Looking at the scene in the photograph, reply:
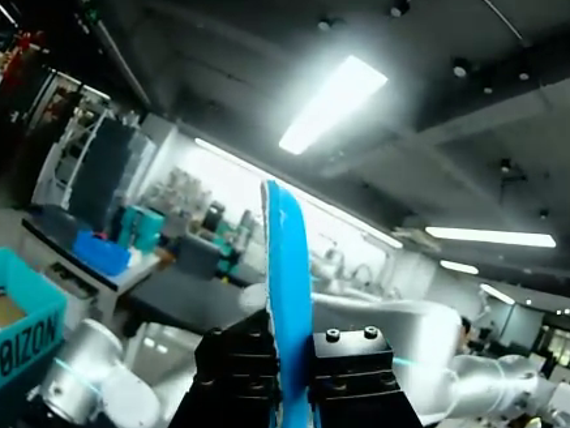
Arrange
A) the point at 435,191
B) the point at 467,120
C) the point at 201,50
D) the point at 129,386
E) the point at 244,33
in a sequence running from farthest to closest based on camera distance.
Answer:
the point at 435,191 > the point at 201,50 > the point at 244,33 > the point at 467,120 > the point at 129,386

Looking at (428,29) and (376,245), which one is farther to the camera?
(376,245)

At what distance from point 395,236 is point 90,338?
17.995 feet

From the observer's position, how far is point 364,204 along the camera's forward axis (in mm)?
5184

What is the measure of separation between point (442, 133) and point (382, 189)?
2555 mm

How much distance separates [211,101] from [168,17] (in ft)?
6.260

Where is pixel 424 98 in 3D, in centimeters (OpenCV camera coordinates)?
(140.0, -115.7, 234.8)

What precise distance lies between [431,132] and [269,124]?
2738 millimetres

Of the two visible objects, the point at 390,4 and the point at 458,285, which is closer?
the point at 390,4

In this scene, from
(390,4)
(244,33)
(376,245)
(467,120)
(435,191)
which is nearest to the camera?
(390,4)

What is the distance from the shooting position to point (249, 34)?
265.9cm

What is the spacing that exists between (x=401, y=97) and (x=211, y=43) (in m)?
2.486

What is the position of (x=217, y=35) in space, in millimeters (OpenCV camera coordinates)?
(-869, -2224, 2868)

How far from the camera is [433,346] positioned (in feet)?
0.962

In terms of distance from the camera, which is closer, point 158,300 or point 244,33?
point 158,300

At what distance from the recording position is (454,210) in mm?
4029

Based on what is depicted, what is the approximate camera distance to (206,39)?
9.917ft

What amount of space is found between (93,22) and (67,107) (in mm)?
1755

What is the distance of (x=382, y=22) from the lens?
179.3cm

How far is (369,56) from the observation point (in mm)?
2242

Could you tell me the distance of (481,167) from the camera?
110.32 inches

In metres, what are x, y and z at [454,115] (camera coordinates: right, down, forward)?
(1.512, -0.874, 2.015)

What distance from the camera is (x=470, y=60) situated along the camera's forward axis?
1618mm
